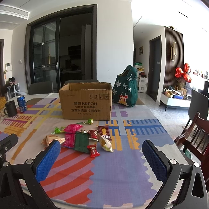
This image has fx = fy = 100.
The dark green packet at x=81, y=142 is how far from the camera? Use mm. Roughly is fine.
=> The depth of the dark green packet at x=81, y=142 is 306 millimeters.
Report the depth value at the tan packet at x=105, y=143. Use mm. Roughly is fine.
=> The camera sees the tan packet at x=105, y=143 at a depth of 260 millimeters.
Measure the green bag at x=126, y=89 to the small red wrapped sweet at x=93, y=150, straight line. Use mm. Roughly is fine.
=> Straight-line distance, the green bag at x=126, y=89 to the small red wrapped sweet at x=93, y=150: 412 millimeters.
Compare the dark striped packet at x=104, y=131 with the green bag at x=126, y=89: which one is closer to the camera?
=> When the dark striped packet at x=104, y=131 and the green bag at x=126, y=89 are compared by distance to the camera, the closer is the dark striped packet.
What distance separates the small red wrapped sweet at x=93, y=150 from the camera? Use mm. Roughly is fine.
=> Relative to the camera, the small red wrapped sweet at x=93, y=150 sits at a depth of 274 millimeters.
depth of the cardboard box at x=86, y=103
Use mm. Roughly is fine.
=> The estimated depth of the cardboard box at x=86, y=103 from the camera is 422 millimeters.
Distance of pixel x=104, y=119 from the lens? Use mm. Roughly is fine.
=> Relative to the camera, pixel x=104, y=119 sits at a depth of 459 millimeters.
